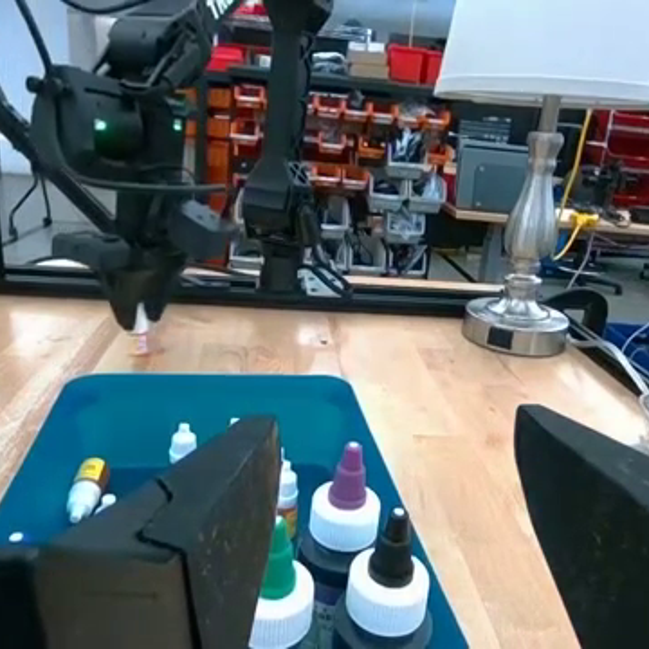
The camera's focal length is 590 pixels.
the small bottle @ column 91, row 484 forward distance from tips along the approach axis: 0.201 meters
TCP centering move for the small bottle @ column 91, row 484: 0.163 meters left; 0.158 meters down
depth of the white cap @ column 386, row 610: 0.188 meters
